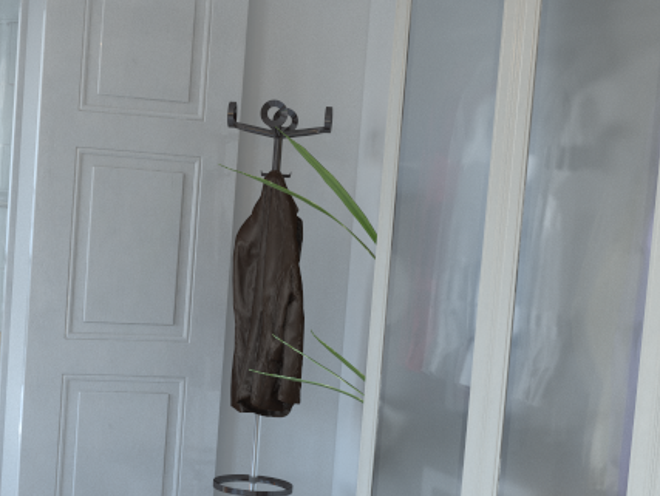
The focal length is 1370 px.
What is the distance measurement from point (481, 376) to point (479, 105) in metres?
2.84

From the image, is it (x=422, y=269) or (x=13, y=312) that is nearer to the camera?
(x=13, y=312)

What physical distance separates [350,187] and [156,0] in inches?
37.0

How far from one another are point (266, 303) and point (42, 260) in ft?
2.37

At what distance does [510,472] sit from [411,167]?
145cm

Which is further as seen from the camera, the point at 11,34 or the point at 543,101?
the point at 11,34

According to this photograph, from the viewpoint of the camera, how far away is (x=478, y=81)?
17.8 feet

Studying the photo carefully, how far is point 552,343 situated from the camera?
456cm

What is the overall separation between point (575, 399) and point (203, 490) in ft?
4.05

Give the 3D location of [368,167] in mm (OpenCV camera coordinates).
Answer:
(126, -269, 4690)

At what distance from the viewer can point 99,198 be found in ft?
14.1

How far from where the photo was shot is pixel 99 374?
4.33 m

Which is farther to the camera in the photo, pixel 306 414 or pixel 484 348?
pixel 306 414

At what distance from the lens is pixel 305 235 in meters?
4.70

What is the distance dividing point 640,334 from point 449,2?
1865mm

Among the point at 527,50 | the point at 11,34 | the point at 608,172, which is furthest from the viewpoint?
the point at 11,34

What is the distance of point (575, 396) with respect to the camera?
4.45 meters

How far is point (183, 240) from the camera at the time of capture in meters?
4.43

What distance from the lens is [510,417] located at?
4.88 metres

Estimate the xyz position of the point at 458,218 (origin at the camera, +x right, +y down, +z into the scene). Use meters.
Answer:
(0.47, -0.11, 5.24)

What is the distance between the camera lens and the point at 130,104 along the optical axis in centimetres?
433

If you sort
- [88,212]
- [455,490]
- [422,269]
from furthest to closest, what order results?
[422,269] > [455,490] > [88,212]

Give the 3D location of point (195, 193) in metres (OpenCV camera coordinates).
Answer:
(-0.43, -0.18, 4.43)
